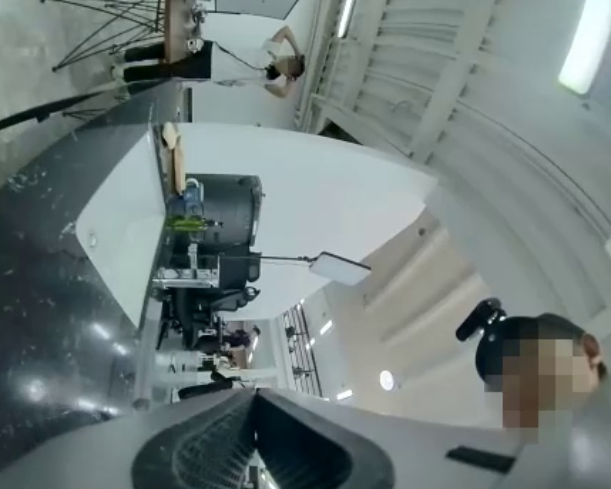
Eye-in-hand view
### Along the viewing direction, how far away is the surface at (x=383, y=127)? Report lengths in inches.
109.1 in

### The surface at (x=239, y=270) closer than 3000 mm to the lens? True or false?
true

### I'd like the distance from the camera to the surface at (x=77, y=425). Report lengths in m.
0.101 m

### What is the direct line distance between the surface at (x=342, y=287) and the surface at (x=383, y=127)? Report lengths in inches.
272.7 in

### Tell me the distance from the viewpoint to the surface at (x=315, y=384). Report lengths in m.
6.414 m

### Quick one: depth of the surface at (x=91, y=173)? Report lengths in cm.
19.8 cm

